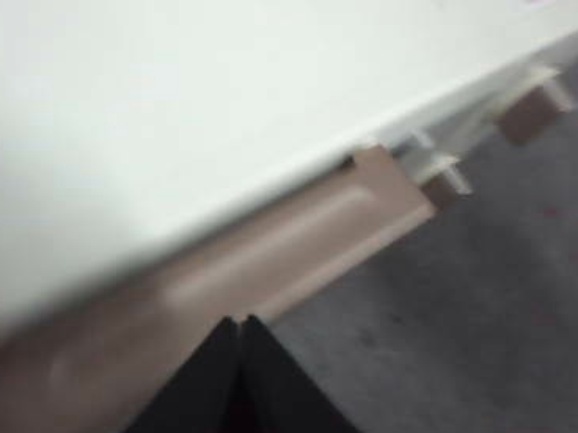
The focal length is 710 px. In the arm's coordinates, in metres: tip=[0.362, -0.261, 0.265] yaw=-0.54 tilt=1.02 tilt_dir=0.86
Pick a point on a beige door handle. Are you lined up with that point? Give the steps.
Beige door handle: at (198, 297)
Where the gripper would land, going straight down: (213, 383)
Error right in the picture: about -0.001 m
Error up in the picture: about 0.026 m
Picture right, in the arm's axes = (cos(yaw), sin(yaw)) = (cos(-0.54), sin(-0.54)) = (0.858, -0.514)
Picture up, in the arm's axes = (-sin(yaw), cos(yaw)) = (0.514, 0.858)
Move = error right * picture right + error up * picture up = -0.001 * (0.858, -0.514) + 0.026 * (0.514, 0.858) = (0.013, 0.023) m
New position = tip + move = (0.362, -0.261) + (0.013, 0.023) = (0.375, -0.238) m
Distance to move = sqrt(0.013^2 + 0.023^2) = 0.026 m
Lined up (within 0.02 m)? 0.026 >= 0.02, so no
